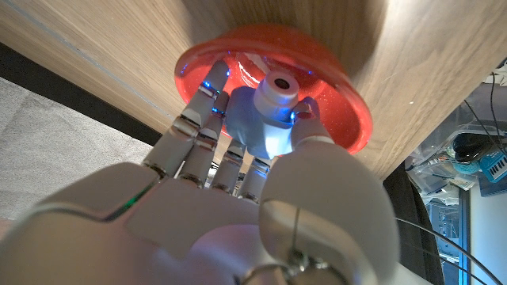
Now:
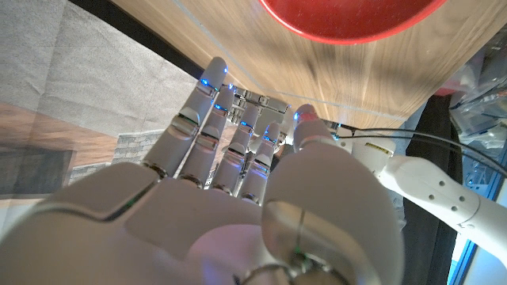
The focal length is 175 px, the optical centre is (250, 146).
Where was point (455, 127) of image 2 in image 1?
[414, 186]
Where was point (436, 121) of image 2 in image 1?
[398, 181]
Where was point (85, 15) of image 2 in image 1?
[49, 103]
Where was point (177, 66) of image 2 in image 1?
[146, 143]
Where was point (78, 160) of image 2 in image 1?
out of view
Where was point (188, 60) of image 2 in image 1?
[159, 136]
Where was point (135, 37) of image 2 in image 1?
[102, 119]
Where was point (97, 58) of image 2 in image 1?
[52, 142]
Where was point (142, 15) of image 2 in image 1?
[113, 101]
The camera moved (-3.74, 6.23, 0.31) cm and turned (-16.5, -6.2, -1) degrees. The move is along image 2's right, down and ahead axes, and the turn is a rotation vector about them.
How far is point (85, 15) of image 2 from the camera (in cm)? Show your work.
In image 1: (49, 103)
Lens distortion: small, but non-square pixels can throw off triangulation
Estimated depth ≈ 40.1 cm
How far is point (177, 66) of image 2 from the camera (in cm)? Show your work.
In image 1: (146, 143)
Lens distortion: small, but non-square pixels can throw off triangulation
Estimated depth ≈ 60.8 cm
